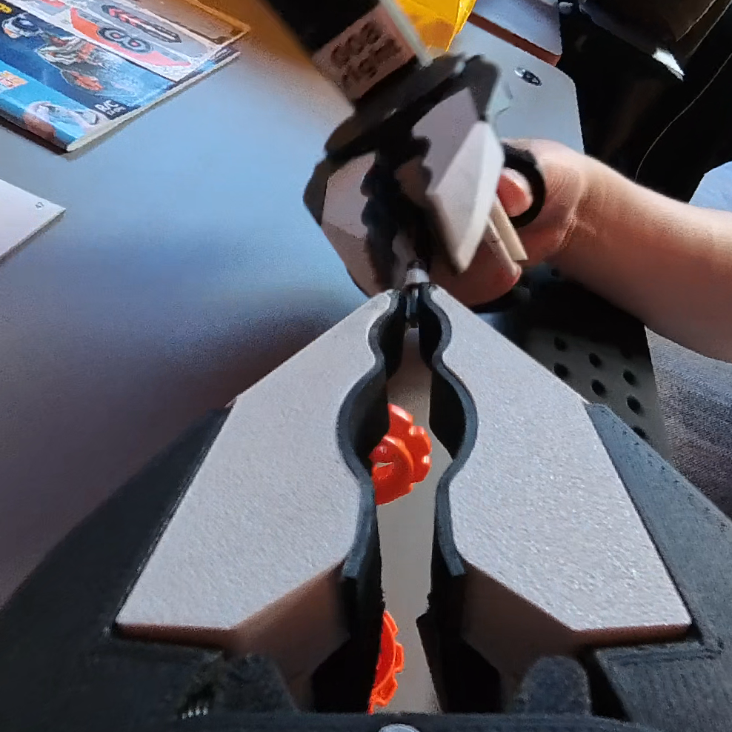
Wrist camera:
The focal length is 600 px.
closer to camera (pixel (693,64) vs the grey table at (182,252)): The grey table at (182,252)
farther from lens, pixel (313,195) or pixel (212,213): Pixel (212,213)
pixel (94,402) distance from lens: 24.0 centimeters
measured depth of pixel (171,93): 38.6 centimeters
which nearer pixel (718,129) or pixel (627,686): Pixel (627,686)
